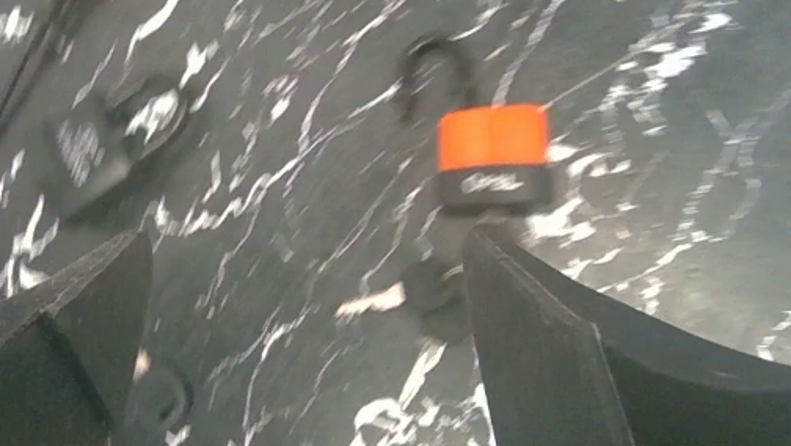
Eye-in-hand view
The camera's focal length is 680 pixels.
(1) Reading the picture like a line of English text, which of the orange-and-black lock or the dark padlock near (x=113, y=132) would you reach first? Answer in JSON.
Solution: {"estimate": "the dark padlock"}
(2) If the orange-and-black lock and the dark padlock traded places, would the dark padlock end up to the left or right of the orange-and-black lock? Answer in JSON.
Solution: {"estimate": "right"}
